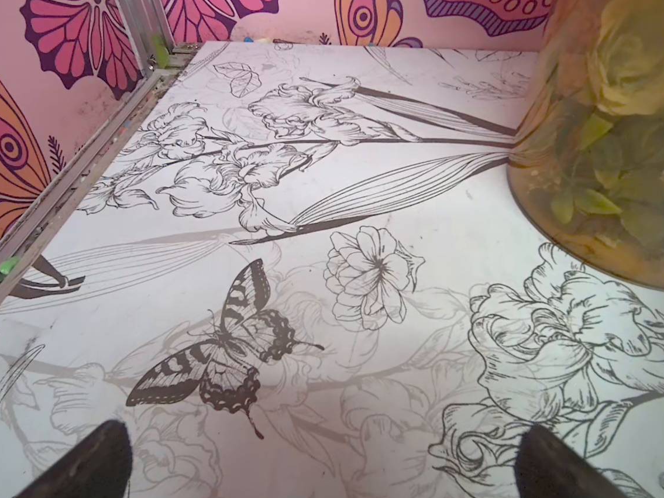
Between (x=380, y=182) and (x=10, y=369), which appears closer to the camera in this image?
(x=10, y=369)

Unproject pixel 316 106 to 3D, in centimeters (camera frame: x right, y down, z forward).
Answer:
(-1.4, -11.2, 32.2)

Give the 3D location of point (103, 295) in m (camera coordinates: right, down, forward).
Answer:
(-0.129, 0.024, 0.221)

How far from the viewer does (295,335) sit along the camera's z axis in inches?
7.97

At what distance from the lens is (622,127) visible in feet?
0.550

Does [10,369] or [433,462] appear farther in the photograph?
[10,369]

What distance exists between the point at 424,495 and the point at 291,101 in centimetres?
27.7

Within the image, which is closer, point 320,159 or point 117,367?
point 117,367

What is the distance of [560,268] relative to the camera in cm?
21.9

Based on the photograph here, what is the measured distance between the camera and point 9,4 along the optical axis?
285 mm

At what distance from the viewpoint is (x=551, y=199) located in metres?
0.218

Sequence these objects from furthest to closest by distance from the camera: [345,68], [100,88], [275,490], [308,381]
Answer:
[100,88] > [345,68] > [308,381] > [275,490]

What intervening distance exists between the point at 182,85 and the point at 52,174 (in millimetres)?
138

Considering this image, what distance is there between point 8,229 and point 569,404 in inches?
15.64

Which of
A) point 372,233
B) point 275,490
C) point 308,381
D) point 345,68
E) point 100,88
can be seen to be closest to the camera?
point 275,490

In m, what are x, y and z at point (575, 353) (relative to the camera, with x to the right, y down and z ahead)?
(0.114, 0.045, 0.191)

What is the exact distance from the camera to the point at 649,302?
205 mm

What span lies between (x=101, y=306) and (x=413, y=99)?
265mm

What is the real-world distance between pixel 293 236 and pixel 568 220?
15.4cm

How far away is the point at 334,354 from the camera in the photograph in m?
0.195

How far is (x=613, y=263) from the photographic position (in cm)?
20.8

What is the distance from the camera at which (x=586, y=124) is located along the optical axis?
0.591 ft

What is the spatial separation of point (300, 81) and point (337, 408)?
0.268m
